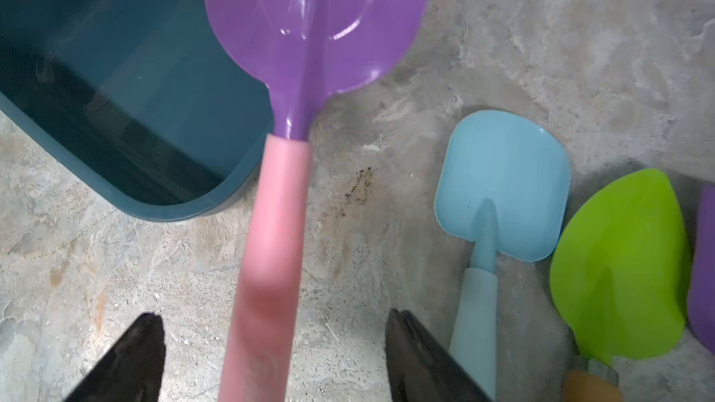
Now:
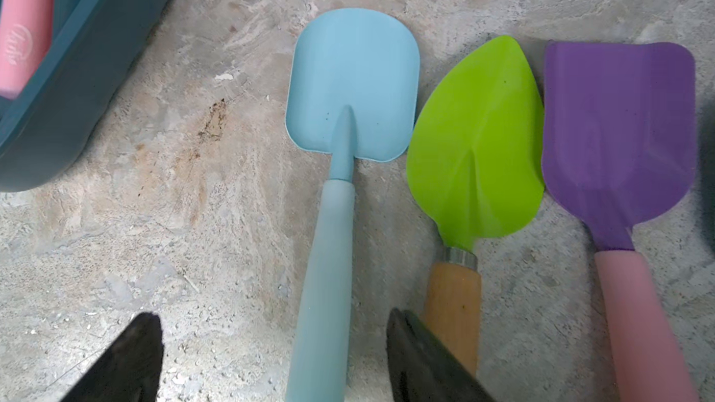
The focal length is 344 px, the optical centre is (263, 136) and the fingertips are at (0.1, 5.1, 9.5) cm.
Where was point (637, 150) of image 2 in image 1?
out of view
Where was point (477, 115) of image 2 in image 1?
[621, 237]
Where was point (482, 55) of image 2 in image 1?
[632, 184]
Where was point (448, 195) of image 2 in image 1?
[585, 306]
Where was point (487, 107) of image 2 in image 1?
[631, 232]
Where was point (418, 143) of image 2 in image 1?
[563, 252]
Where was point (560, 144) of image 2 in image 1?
[708, 285]
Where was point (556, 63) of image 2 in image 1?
[707, 208]
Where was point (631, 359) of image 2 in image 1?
out of view
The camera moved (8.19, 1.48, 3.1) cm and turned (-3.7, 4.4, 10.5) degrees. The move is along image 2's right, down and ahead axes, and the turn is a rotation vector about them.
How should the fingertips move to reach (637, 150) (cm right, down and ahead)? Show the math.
Same point in image 1: out of view, so can't triangulate
Estimated depth ≈ 17.2 cm
Right of the camera = (x - centre x) · depth / focal length = (637 - 263) · 17.2 / 344 = 18.7 cm
Down from the camera = (y - centre y) · depth / focal length = (150 - 136) · 17.2 / 344 = 0.7 cm
Offset = (right, down, depth) - fingertips = (18.7, 0.7, 17.2) - (0.1, 5.1, 9.5) = (18.6, -4.4, 7.7) cm
Between the fingers? no
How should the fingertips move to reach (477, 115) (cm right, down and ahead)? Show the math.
Same point in image 1: (621, 237)
Lens distortion: small
Without the rotation = (621, 237) rotated by (3.7, -4.4, -10.5) degrees = (576, 148)
Shift in x = 576 - 477 = 99 px
Pixels from centre = 576 - 263 = 313 px
Depth = (focal length · move right - pixels from centre · move ahead) / shift = (344 · 8.19 - 313 · 3.1) / 99 = (2817.36 - 970.3) / 99 = 1847.06 / 99 = 18.7 cm
Right of the camera = (x - centre x) · depth / focal length = (477 - 263) · 18.7 / 344 = 11.6 cm
Down from the camera = (y - centre y) · depth / focal length = (115 - 136) · 18.7 / 344 = -1.1 cm
Offset = (right, down, depth) - fingertips = (11.6, -1.1, 18.7) - (0.1, 5.1, 9.5) = (11.5, -6.2, 9.2) cm
Between the fingers? no
